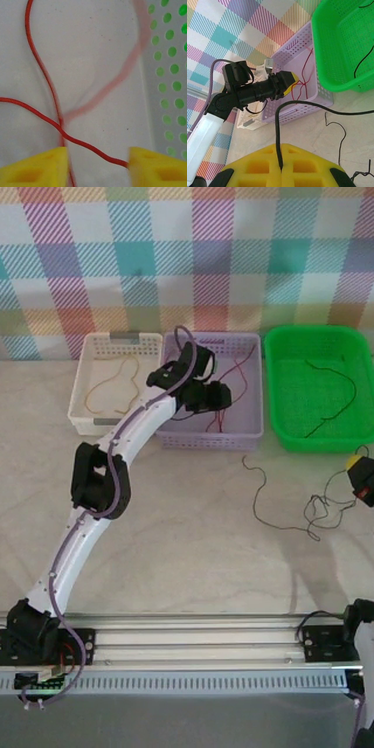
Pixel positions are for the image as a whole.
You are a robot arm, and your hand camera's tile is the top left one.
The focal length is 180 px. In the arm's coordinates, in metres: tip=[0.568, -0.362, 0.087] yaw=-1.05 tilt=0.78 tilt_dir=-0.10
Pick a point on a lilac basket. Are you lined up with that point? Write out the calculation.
Lilac basket: pixel (182, 68)
Going straight down, the gripper lands at: (64, 143)
Offset right in the image ≈ 0.079 m
Offset up in the image ≈ 0.057 m
Image right, in the arm's axes = (cos(yaw), sin(yaw)) = (cos(-1.05), sin(-1.05)) = (0.498, -0.867)
Image up, in the arm's axes = (-sin(yaw), cos(yaw)) = (0.867, 0.498)
Move = offset right * image right + offset up * image up = 0.079 * (0.498, -0.867) + 0.057 * (0.867, 0.498) = (0.089, -0.040) m
Goal = tip + move = (0.568, -0.362) + (0.089, -0.040) = (0.657, -0.402) m
Length of the move = sqrt(0.089^2 + (-0.040)^2) = 0.098 m
Lined up (within 0.02 m)? 0.098 >= 0.02, so no
